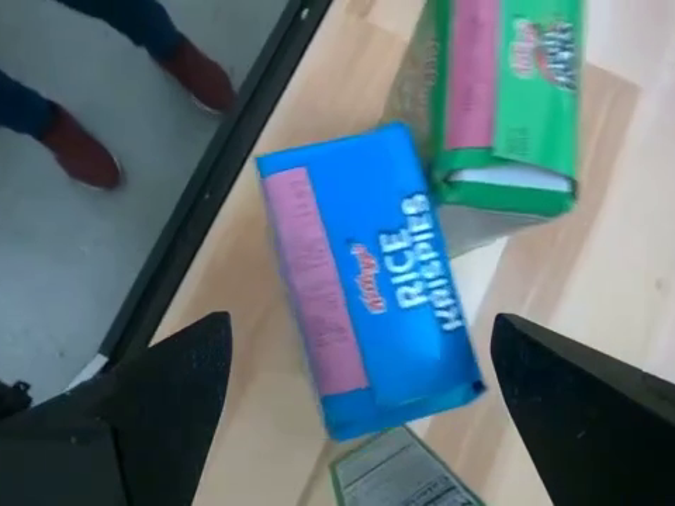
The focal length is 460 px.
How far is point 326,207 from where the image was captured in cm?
11.2

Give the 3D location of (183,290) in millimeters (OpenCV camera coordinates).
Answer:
(-77, 19, 223)

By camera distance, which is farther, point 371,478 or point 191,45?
point 191,45

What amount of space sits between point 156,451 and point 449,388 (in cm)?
6.8

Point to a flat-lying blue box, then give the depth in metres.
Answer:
(373, 281), 0.109 metres

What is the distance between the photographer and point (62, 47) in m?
1.070

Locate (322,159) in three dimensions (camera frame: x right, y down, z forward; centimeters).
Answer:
(-0.4, -2.3, 11.5)

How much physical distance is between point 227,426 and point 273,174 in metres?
0.149

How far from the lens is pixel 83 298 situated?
0.990 meters

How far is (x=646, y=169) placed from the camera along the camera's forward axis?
256mm

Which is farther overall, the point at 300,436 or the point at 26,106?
the point at 26,106

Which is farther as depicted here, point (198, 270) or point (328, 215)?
point (198, 270)

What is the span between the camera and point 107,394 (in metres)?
0.064

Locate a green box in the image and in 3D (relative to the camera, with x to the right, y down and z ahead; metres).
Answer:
(506,100), at (0.042, -0.038, 0.114)

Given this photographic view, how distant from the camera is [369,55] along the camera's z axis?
0.824 ft

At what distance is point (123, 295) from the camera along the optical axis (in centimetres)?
99.3

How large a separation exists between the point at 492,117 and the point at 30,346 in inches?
44.86

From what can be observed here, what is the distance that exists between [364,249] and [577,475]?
61mm

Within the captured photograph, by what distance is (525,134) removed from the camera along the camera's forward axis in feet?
0.372
